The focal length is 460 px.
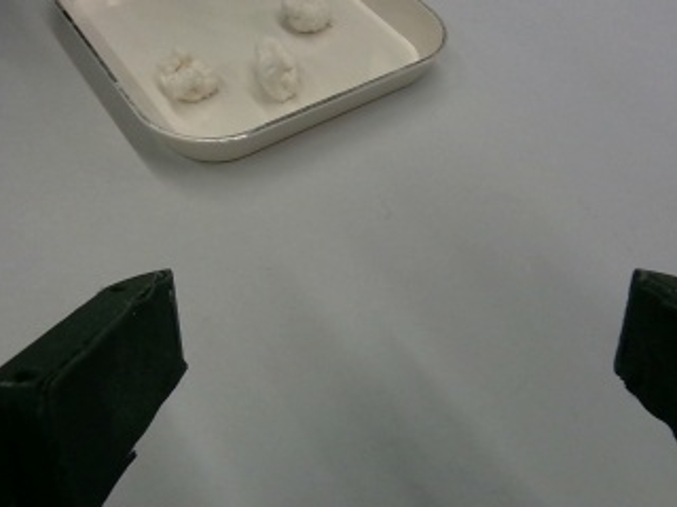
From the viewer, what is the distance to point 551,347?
0.511ft

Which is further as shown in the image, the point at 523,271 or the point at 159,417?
the point at 523,271

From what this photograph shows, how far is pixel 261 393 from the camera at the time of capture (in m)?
0.137

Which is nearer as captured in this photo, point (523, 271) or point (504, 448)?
point (504, 448)

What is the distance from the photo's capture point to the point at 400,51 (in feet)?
0.754

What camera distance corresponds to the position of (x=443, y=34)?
0.213 m

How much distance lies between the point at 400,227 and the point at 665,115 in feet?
0.560

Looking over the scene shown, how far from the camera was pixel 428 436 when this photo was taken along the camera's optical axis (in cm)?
13.5

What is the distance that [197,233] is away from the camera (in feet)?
0.539

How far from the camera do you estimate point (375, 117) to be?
207 mm

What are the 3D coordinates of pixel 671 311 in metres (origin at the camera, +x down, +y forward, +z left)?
(0.009, 0.071, -0.053)

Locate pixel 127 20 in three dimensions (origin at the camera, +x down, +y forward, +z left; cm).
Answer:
(-11.1, 22.0, 10.0)

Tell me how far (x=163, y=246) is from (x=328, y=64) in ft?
0.389

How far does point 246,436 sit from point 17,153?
13.6 cm

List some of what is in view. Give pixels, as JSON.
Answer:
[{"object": "white square tray", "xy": [225, 132]}]

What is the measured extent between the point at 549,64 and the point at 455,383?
0.191 meters

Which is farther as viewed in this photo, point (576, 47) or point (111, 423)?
point (576, 47)

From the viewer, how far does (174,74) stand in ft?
0.622
